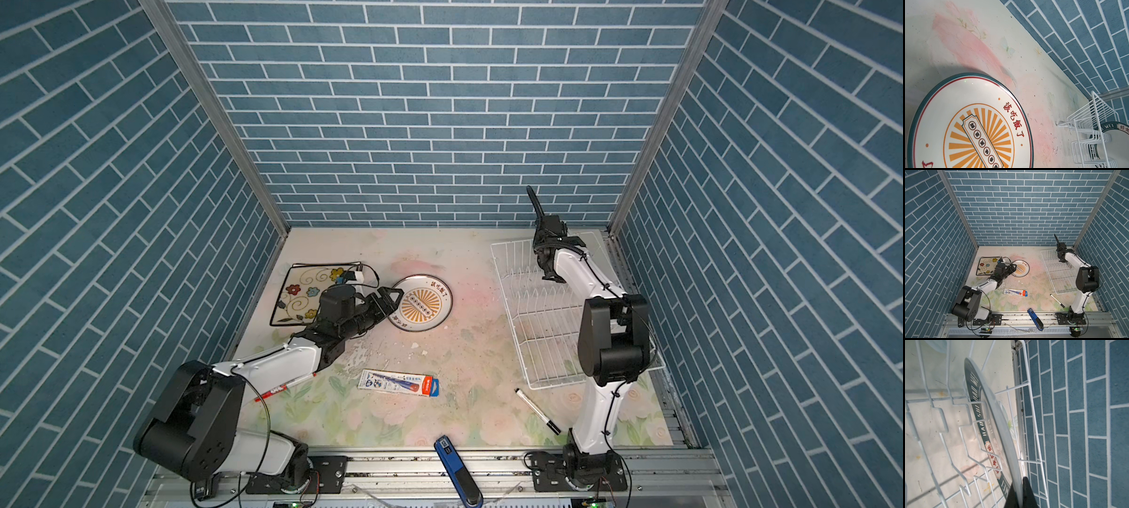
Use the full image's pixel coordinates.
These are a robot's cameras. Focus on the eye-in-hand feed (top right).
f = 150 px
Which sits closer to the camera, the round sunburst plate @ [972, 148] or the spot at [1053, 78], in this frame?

The nearer one is the round sunburst plate @ [972, 148].

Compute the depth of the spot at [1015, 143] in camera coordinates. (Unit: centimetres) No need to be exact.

Somewhere near 26 centimetres.

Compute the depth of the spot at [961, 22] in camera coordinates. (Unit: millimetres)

I'd estimate 272 millimetres.

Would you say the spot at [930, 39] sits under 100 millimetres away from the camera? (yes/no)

no

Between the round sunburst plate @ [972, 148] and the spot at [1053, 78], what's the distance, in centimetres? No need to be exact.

The distance is about 36 centimetres.

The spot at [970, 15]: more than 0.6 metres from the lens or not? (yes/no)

no

